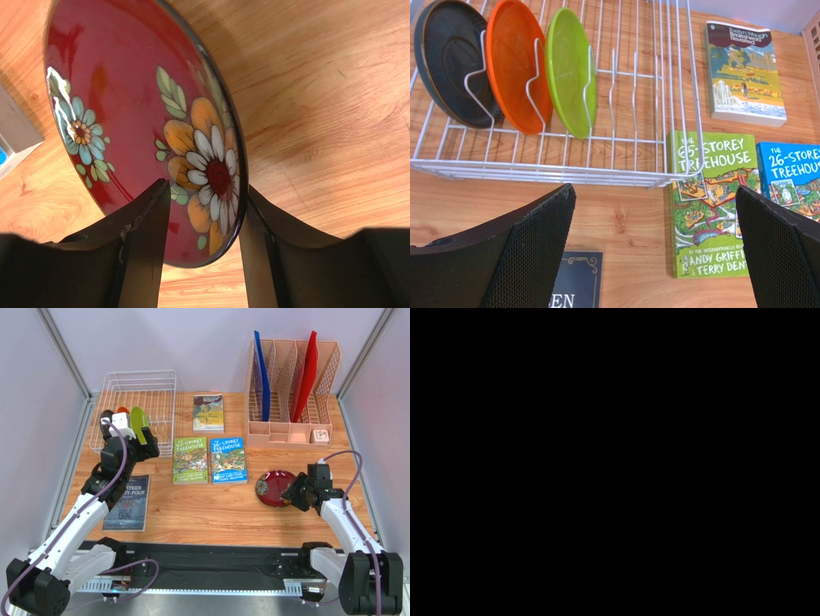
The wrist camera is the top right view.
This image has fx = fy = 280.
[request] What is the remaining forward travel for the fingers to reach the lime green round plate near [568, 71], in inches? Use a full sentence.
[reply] For the fingertips to be even with the lime green round plate near [568, 71], the arm must advance 7.2 inches.
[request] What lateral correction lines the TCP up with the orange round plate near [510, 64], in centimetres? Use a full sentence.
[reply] In the left-right direction, the orange round plate near [510, 64] is displaced from the claw by 15.3 centimetres to the left.
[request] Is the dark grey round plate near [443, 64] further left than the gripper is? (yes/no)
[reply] yes
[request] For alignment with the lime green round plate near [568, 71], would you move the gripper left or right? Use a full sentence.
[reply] From the hand's current position, the lime green round plate near [568, 71] is to the left.
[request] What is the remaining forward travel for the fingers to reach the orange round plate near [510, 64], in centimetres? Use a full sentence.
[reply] The along-axis distance from the fingertips to the orange round plate near [510, 64] works out to 17.6 centimetres.
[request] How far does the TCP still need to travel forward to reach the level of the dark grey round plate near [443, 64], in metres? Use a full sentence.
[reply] The gripper's remaining advance to be level with the dark grey round plate near [443, 64] is 0.172 metres.
